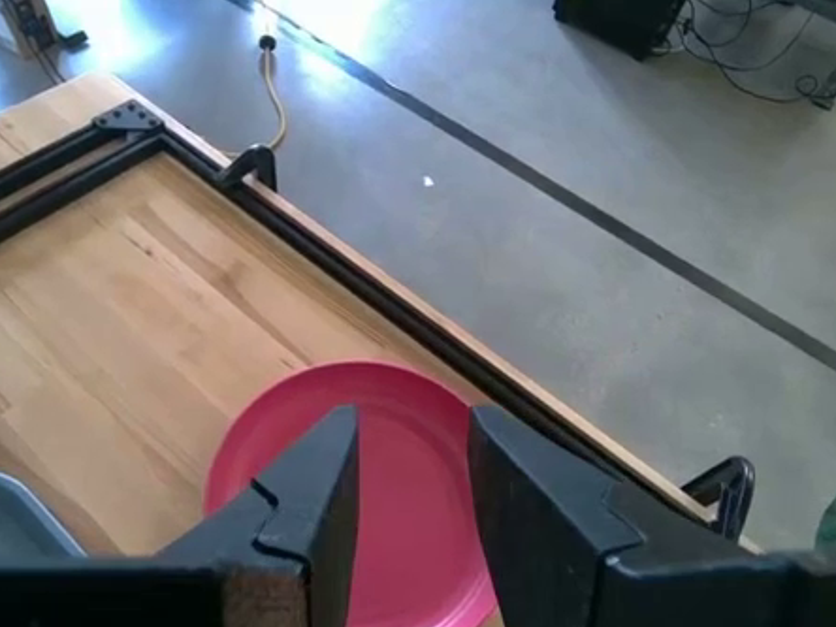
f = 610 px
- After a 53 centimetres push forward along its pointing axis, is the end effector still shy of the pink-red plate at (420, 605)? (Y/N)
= N
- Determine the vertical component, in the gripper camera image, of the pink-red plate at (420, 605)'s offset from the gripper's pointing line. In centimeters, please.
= 31.2 down
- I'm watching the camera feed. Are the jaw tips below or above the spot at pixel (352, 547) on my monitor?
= above
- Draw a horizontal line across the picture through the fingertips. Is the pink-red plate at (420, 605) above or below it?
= below
